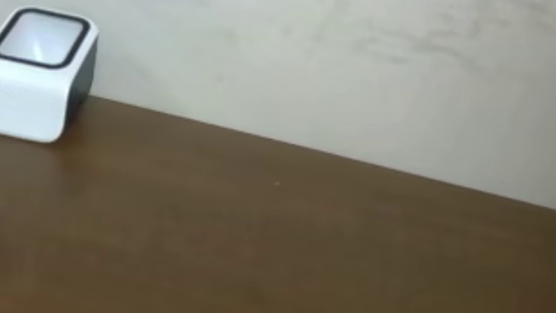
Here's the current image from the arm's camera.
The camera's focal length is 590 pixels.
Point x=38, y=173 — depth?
Looks like 18.4 in.

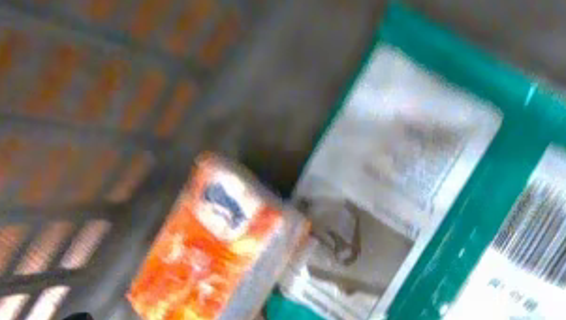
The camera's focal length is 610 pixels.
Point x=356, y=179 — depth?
Looks like 10.2 in.

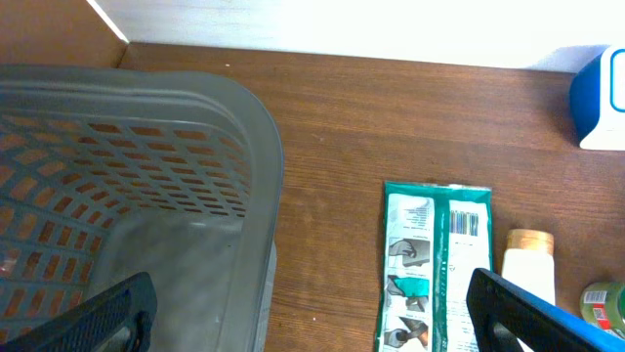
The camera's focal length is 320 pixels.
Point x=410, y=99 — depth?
Looks like 20.4 in.

